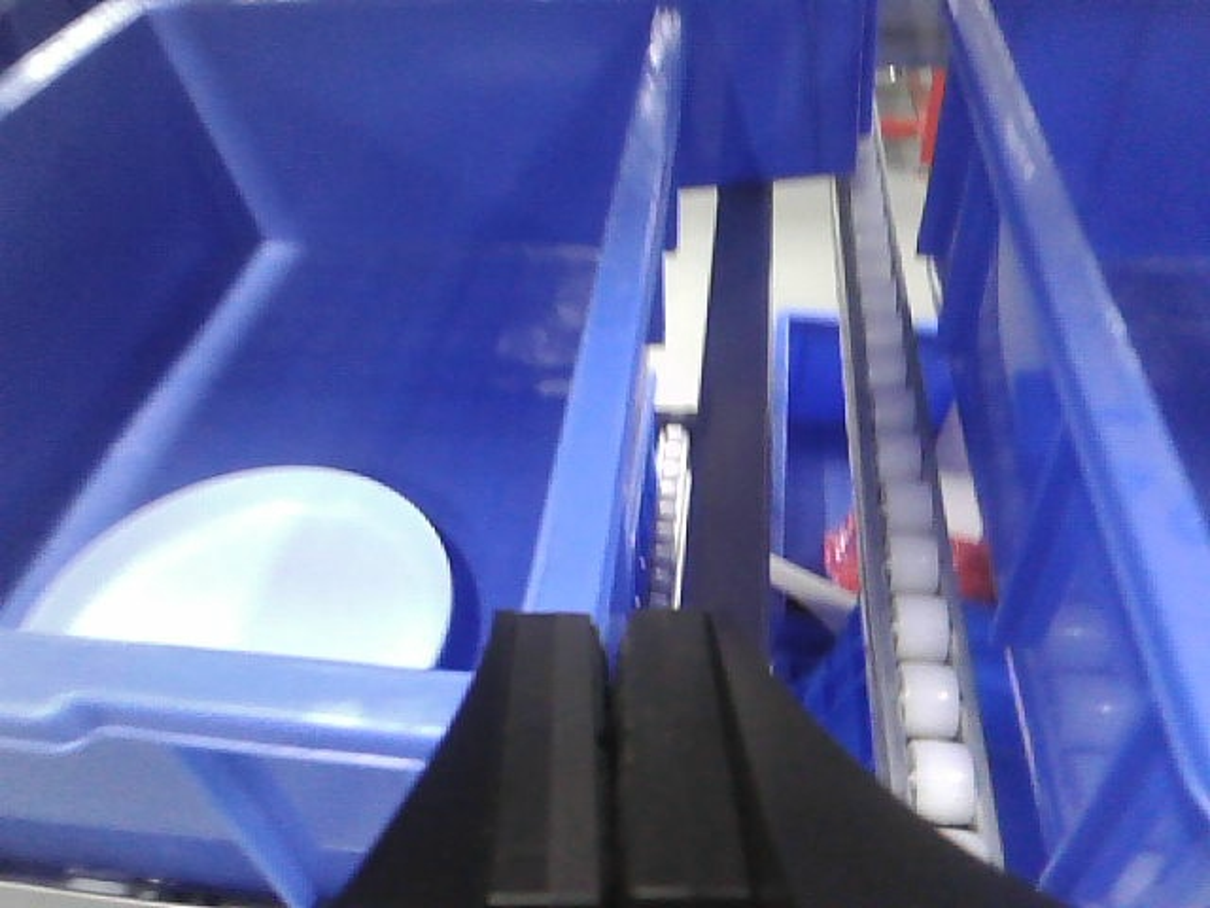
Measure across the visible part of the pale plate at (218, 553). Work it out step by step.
Real size ≈ 18.1 cm
Edges: (93, 542), (451, 575)
Apparent size = √((451 − 93)² + (575 − 542)²) = 360 px
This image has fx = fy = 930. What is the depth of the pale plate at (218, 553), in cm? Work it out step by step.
Depth = focal length × real size ÷ apparent size = 930 × 18.1 ÷ 360 = 46.8 cm
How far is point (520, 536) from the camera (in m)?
0.47
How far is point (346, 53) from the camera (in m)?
0.57
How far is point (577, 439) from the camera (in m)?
0.26
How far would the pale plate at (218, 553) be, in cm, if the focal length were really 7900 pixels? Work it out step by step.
Depth = focal length × real size ÷ apparent size = 7900 × 18.1 ÷ 360 = 397.2 cm
